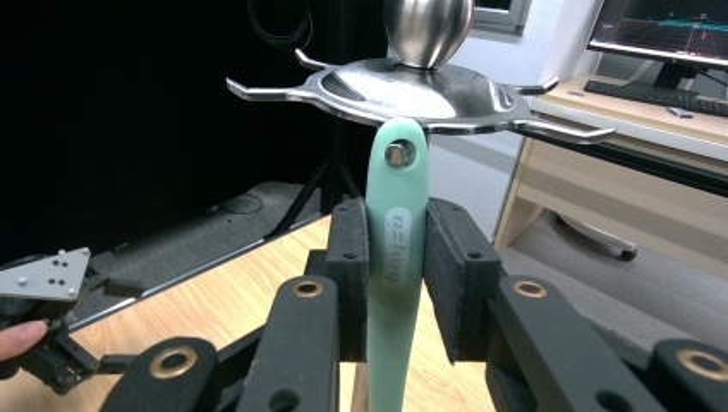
In three-dimensional space, how far apart are the monitor at pixel <661, 35> and the handle at pixel <395, 249>? Give it in centimeters. Tell me briefly.

About 171.1 centimetres.

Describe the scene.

A black gripper holds a mint-green utensil handle upright over a light wooden table, in front of a metal rack with curved hooks. A human finger touches another black mechanism at the left edge. Behind them are a dark backdrop and a desk with a screen and keyboard.

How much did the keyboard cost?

The photo doesn't show the keyboard's price, so I can't tell.

Is the handle at pixel <395, 249> further back in the scene than the monitor at pixel <661, 35>? True or false?

false

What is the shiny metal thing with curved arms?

It looks like a rotating utensil rack with hooks for hanging things.

Distance of point <306, 91> from the lens? Give it in centimeters. Answer in a sentence.

I'd estimate 12.6 centimetres.

Give me the depth of the hooked disc at pixel <404, 88>. Give it in centimeters. Tell me briefly.

Roughly 11.9 centimetres.

